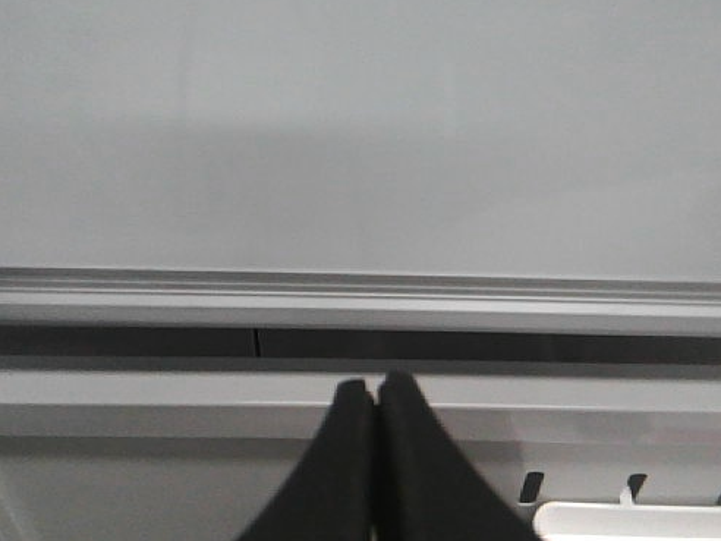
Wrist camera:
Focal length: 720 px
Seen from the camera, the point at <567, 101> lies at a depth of 8.3in.
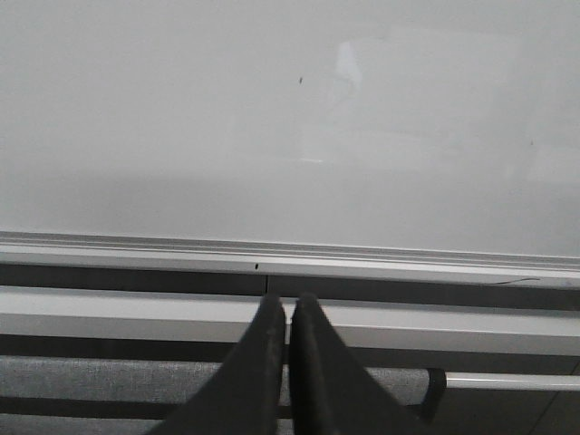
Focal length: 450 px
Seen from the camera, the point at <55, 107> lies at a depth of 9.8in.
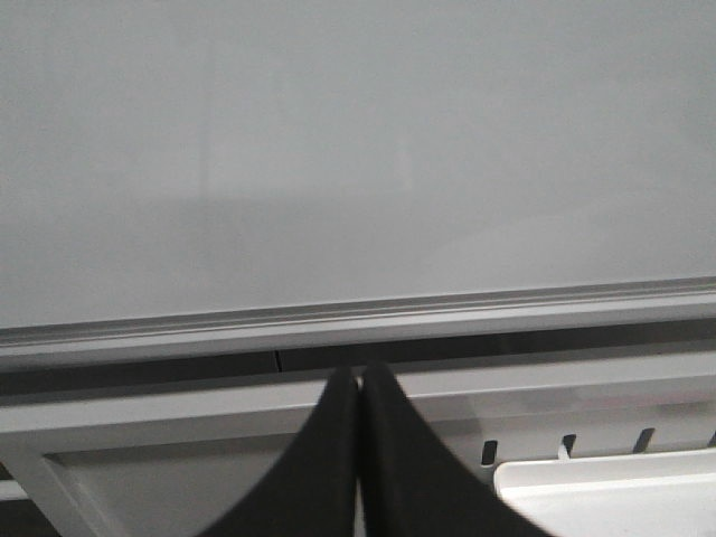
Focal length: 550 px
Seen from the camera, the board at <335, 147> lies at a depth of 7.4in.
